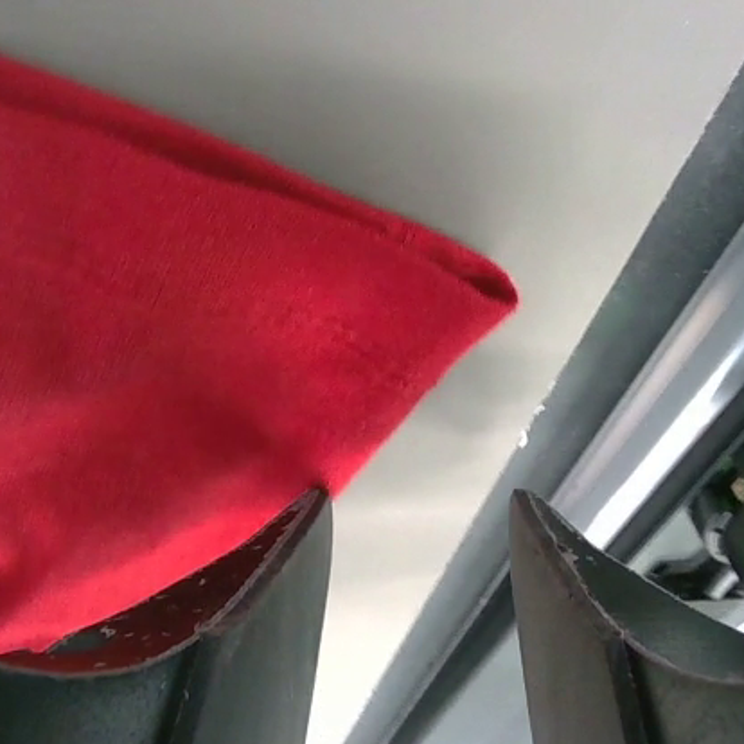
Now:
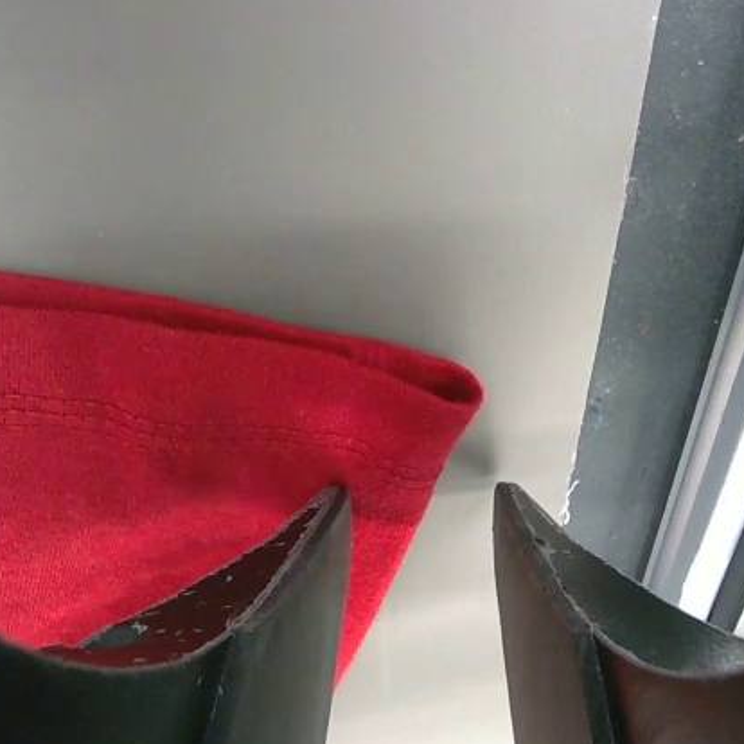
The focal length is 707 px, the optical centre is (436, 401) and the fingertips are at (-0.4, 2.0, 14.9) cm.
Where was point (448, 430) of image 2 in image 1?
[468, 334]
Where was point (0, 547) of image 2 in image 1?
out of view
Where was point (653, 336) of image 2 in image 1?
[646, 275]
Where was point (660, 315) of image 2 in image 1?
[660, 255]
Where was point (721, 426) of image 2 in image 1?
[679, 375]
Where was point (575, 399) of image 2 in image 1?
[573, 328]
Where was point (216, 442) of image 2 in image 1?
[201, 314]
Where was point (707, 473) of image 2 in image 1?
[649, 416]
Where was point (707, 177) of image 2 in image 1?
out of view
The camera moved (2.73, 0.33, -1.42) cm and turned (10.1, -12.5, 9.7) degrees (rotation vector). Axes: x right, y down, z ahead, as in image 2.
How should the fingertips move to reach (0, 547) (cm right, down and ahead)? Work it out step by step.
In image 1: out of view, so can't triangulate
Depth by eye ≈ 13.1 cm
Right of the camera = (x - centre x) · depth / focal length = (0 - 436) · 13.1 / 707 = -8.1 cm
Down from the camera = (y - centre y) · depth / focal length = (547 - 401) · 13.1 / 707 = 2.7 cm
Offset = (right, down, depth) - fingertips = (-8.1, 2.7, 13.1) - (-0.4, 2.0, 14.9) = (-7.7, 0.7, -1.8) cm
Between the fingers? no
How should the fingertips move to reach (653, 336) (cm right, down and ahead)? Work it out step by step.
In image 1: (646, 275)
Lens distortion: small
With the camera's turn undone = (646, 275) rotated by (-10.1, 12.5, -9.7) degrees = (805, 346)
Shift in x = 805 - 653 = 152 px
Pixels from centre = 805 - 436 = 369 px
Depth = (focal length · move right - pixels from centre · move ahead) / shift = (707 · 2.73 - 369 · (-1.42)) / 152 = (1930.11 - (-523.98)) / 152 = 2454.09 / 152 = 16.1 cm
Right of the camera = (x - centre x) · depth / focal length = (653 - 436) · 16.1 / 707 = 4.9 cm
Down from the camera = (y - centre y) · depth / focal length = (336 - 401) · 16.1 / 707 = -1.5 cm
Offset = (right, down, depth) - fingertips = (4.9, -1.5, 16.1) - (-0.4, 2.0, 14.9) = (5.3, -3.5, 1.2) cm
Between the fingers? no
